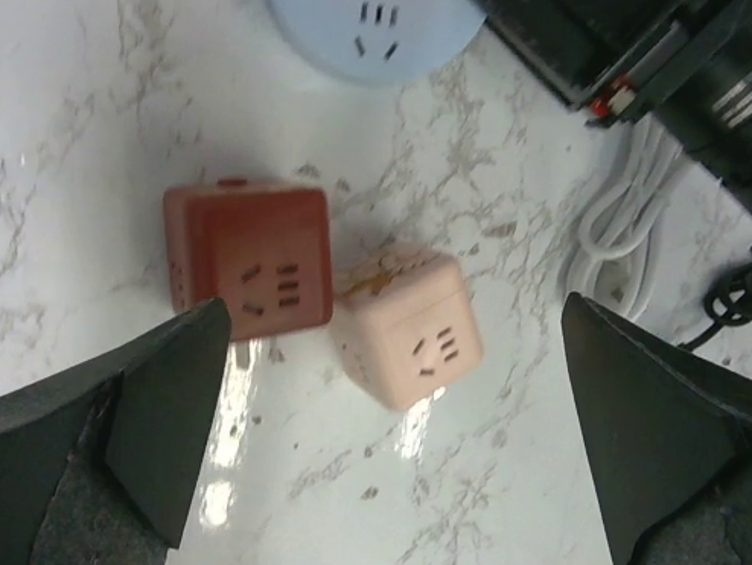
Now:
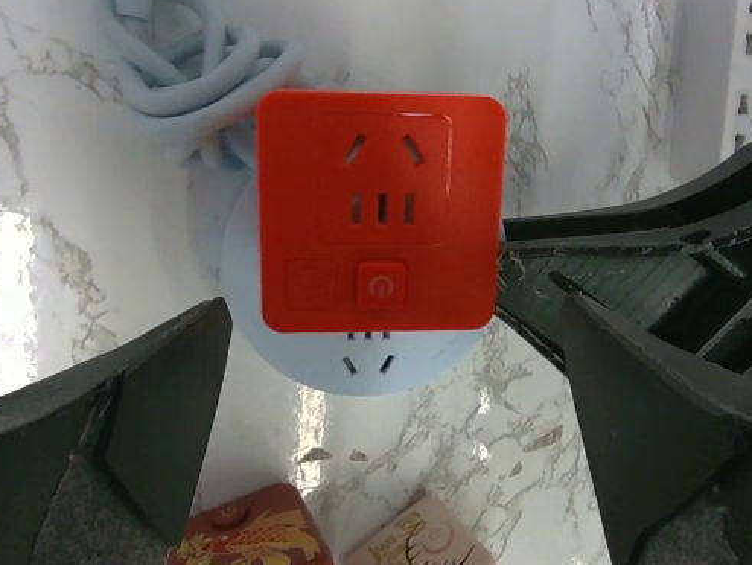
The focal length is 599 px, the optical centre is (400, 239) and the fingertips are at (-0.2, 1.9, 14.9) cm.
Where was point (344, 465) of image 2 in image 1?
[331, 188]
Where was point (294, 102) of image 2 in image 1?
out of view
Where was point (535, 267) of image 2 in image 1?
out of view
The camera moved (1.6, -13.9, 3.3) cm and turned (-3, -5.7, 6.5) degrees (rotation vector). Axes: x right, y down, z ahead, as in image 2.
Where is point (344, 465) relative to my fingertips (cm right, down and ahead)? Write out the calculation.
Match in image 1: (331, 188)
Lens distortion: small
Without the rotation = (331, 188) rotated by (3, 5.7, -6.5) degrees = (383, 162)
Disparity in y = 162 - 465 = -303 px
Pixels from centre = 162 - 239 = -77 px
Depth = (focal length * move down - pixels from centre * move ahead) / disparity = (599 * (-13.9) - (-77) * 3.3) / (-303) = (-8326.1 - (-254.1)) / (-303) = -8072 / (-303) = 26.6 cm
Right of the camera = (x - centre x) * depth / focal length = (344 - 400) * 26.6 / 599 = -2.5 cm
Down from the camera = (y - centre y) * depth / focal length = (465 - 239) * 26.6 / 599 = 10.0 cm
Offset = (right, down, depth) - fingertips = (-2.5, 10.0, 26.6) - (-0.2, 1.9, 14.9) = (-2.3, 8.1, 11.7) cm
Between the fingers? no
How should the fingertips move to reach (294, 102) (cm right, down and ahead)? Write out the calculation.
Match in image 1: out of view, so can't triangulate
Estimated depth: about 13.6 cm
Right of the camera = (x - centre x) * depth / focal length = (294 - 400) * 13.6 / 599 = -2.4 cm
Down from the camera = (y - centre y) * depth / focal length = (102 - 239) * 13.6 / 599 = -3.1 cm
Offset = (right, down, depth) - fingertips = (-2.4, -3.1, 13.6) - (-0.2, 1.9, 14.9) = (-2.2, -5.0, -1.3) cm
Between the fingers? no
